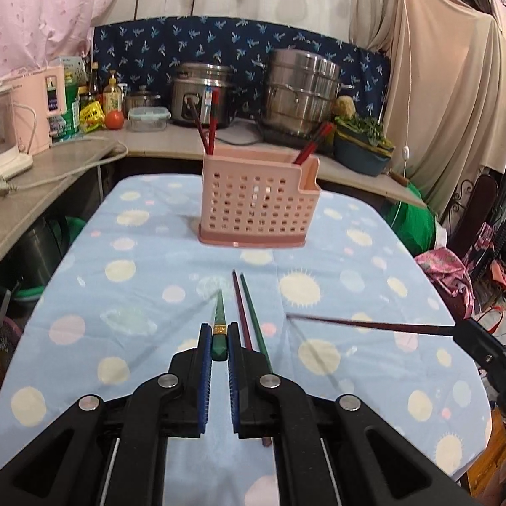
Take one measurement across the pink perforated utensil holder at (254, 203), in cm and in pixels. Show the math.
Real size ≈ 15.6 cm
Edge pixels: (257, 246), (261, 151)
Size in the image = sqrt((261 - 257)^2 + (246 - 151)^2) = 95 px
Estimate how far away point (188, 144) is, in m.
0.717
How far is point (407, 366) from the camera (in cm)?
26.1
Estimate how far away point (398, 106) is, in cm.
83.6
